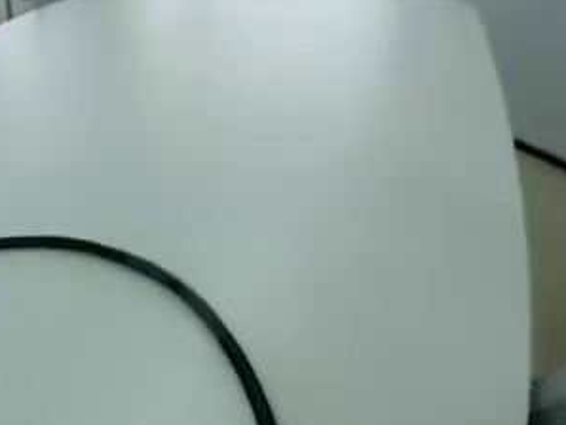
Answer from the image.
**How far is pixel (221, 162) from where the picture was taken?**
24.6 cm.

**What's the z-distance of pixel (378, 196) from the camera?**
22.8 cm.

**For this image, is the camera closer to pixel (175, 137) or not, when compared with pixel (411, 327)? Write 1 for yes and 0 for no.**
0

**What depth would a depth sensor at the camera report for pixel (244, 99)?**
32.1 cm.

**From this vantage point, how far off is pixel (266, 156)?**
25.3 cm.

